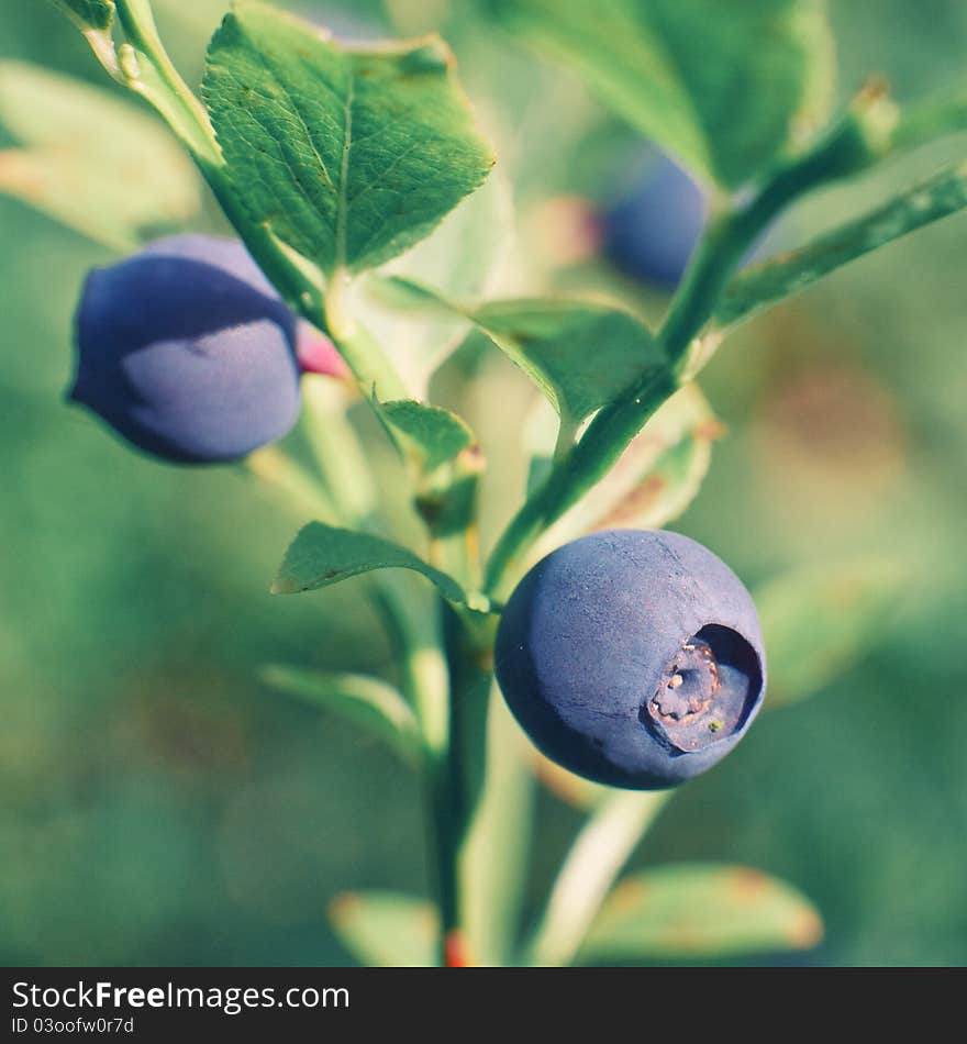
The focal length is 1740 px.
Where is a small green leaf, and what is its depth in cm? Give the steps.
Pixel: (701, 914)
Opposite edges: (593, 923), (815, 910)
Apparent span = sqrt((815 - 593)^2 + (923 - 910)^2) = 222 px
Physical span ≈ 1.0 cm
Distance = focal length * physical span / apparent span = 1740 * 1.0 / 222 = 7.8 cm
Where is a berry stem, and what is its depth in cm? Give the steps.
Pixel: (687, 326)
Opposite edges: (485, 590), (871, 93)
Apparent span = sqrt((871 - 485)^2 + (590 - 93)^2) = 629 px
Physical span ≈ 1.8 cm
Distance = focal length * physical span / apparent span = 1740 * 1.8 / 629 = 5.0 cm
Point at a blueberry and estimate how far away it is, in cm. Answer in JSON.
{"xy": [632, 657], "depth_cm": 5.2}
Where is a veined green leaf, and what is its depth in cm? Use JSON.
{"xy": [557, 344], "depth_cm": 4.8}
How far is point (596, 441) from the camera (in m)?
0.052
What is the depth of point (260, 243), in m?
0.052
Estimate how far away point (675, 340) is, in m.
0.049
